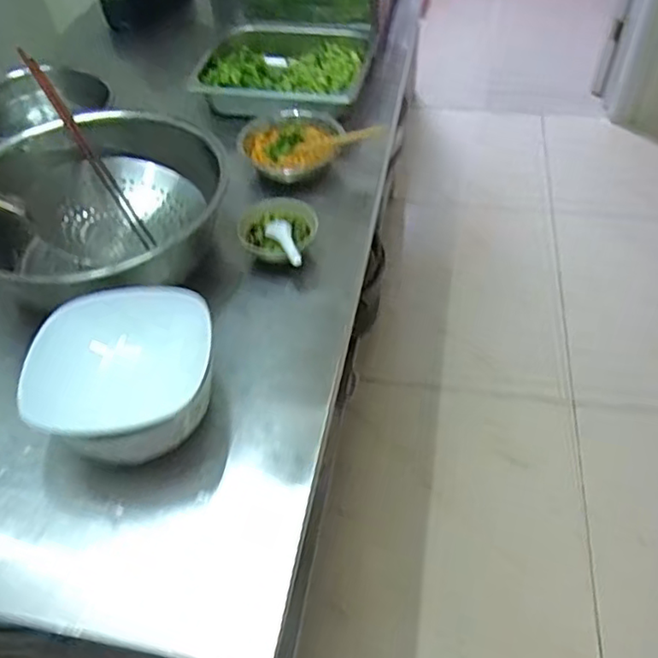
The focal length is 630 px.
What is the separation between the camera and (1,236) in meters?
0.870

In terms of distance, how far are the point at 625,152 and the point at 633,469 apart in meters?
1.376

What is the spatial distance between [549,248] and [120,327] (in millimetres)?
1585

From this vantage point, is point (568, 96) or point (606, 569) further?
point (568, 96)

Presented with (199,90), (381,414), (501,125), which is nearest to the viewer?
(199,90)

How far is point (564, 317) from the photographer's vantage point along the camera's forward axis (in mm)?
1806

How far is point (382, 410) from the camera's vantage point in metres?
1.624

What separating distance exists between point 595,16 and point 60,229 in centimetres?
235.2

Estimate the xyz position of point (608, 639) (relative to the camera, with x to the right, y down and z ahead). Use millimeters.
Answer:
(604, 673, 1357)

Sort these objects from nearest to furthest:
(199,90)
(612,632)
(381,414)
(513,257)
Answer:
1. (199,90)
2. (612,632)
3. (381,414)
4. (513,257)

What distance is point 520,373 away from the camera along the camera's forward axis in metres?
1.692

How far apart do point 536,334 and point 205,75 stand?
1.122 meters

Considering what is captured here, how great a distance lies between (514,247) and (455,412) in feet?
2.178

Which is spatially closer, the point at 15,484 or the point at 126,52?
the point at 15,484

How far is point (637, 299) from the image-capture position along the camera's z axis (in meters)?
1.848

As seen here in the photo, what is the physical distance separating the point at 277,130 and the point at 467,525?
92.4 centimetres

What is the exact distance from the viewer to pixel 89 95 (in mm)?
1086

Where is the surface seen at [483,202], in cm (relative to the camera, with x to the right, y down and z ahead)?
(52.3, -43.0, 212.4)

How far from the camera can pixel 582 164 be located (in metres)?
2.396

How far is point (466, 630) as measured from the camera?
122.5 centimetres

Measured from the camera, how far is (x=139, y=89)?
53.92 inches

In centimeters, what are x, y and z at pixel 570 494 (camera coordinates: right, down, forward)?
(54.7, 37.5, 141.9)

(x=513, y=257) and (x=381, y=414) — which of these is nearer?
(x=381, y=414)
